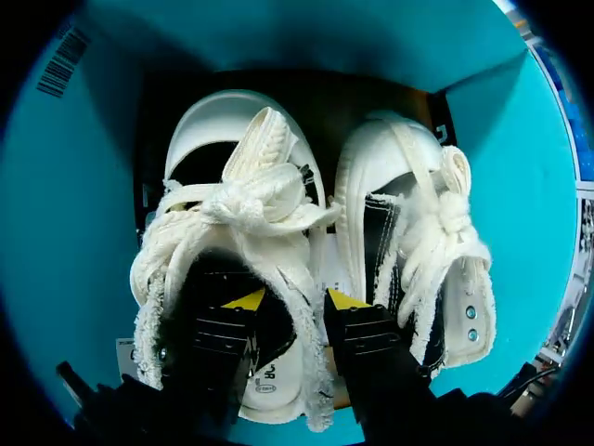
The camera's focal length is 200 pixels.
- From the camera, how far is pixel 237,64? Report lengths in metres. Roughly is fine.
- The camera is 0.11 metres from pixel 237,64.
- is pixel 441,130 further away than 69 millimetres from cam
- Yep.
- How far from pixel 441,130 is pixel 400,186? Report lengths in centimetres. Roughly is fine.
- 12 centimetres or so.
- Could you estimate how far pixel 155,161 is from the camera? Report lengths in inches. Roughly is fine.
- It's about 4 inches away.
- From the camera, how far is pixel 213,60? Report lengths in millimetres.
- 102 millimetres, roughly.
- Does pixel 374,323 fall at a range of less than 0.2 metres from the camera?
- Yep.
